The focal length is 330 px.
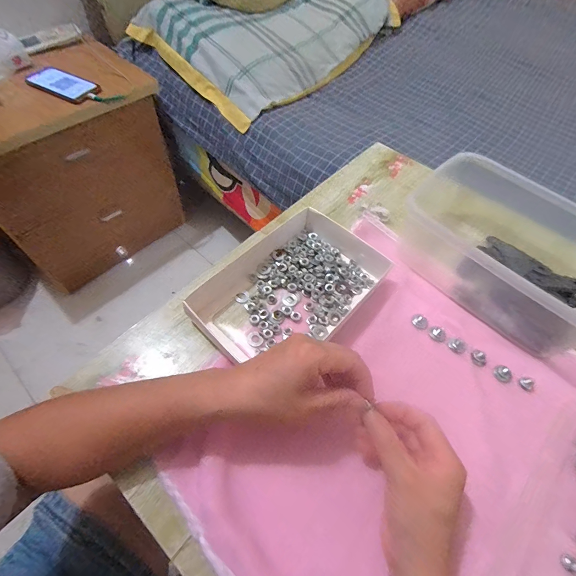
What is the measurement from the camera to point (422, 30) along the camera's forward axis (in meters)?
0.999

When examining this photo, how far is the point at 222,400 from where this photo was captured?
245 mm

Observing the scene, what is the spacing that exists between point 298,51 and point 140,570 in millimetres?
1011

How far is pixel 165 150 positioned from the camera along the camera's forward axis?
78.0cm

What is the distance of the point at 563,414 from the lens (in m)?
0.322

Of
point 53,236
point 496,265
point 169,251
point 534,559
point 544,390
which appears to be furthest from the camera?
point 169,251

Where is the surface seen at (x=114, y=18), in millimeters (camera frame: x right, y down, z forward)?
(-519, -803, 974)

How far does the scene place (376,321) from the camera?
370 mm

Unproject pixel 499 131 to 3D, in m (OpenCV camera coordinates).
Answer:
(0.507, -0.374, 0.781)

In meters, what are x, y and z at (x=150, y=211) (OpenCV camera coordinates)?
(-0.362, -0.200, 0.858)

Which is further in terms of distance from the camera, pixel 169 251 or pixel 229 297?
pixel 169 251

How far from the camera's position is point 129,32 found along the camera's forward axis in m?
0.805

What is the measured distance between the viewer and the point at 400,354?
355 mm

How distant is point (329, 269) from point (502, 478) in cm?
26.2

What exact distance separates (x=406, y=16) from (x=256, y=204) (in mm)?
846

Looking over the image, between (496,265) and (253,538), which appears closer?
(253,538)

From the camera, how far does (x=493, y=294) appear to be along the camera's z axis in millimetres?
385

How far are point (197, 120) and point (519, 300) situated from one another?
28.23 inches

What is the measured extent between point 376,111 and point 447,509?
2.686 ft

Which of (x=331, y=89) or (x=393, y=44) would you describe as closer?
(x=331, y=89)

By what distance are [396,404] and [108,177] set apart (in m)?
0.755

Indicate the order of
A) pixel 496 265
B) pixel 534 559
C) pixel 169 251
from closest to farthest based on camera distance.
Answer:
pixel 534 559
pixel 496 265
pixel 169 251

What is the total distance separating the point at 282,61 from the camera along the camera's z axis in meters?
0.756
